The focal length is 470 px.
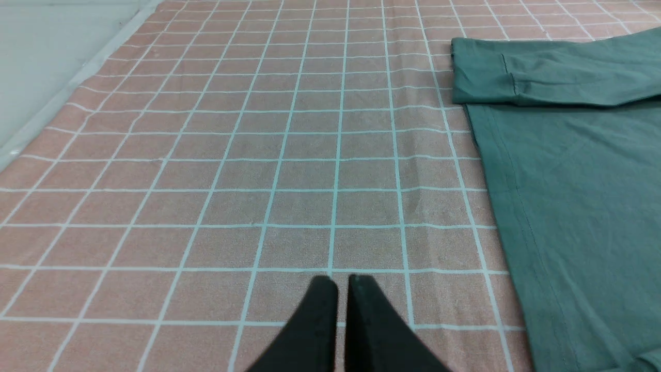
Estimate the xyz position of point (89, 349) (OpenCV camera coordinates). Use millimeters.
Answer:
(-128, 83, 245)

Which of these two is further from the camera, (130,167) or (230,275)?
(130,167)

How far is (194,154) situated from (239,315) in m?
0.165

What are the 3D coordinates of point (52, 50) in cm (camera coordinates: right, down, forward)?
(-31.4, -15.9, 52.5)

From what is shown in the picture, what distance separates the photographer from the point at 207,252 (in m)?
0.295

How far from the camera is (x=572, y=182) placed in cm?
33.0

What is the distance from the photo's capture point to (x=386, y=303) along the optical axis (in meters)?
0.098

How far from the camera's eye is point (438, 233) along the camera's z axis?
11.84 inches

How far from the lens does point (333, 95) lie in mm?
443

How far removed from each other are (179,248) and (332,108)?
19.6cm

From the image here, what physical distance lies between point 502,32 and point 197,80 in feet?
1.165

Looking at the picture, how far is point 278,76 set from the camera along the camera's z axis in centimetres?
47.6

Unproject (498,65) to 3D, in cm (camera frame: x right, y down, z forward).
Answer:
(16.2, -12.4, 46.0)

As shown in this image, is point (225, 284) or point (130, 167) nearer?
point (225, 284)

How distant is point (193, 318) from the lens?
0.847 ft

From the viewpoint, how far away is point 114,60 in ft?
1.671

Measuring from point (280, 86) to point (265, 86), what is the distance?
0.050ft

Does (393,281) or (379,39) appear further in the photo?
(379,39)

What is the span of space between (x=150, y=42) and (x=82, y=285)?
1.173 ft

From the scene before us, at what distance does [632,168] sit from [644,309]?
0.125 meters

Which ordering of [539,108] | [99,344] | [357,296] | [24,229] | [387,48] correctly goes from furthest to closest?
1. [387,48]
2. [539,108]
3. [24,229]
4. [99,344]
5. [357,296]

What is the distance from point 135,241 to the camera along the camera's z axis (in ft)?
0.998

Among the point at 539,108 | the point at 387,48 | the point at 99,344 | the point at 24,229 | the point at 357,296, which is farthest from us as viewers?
the point at 387,48
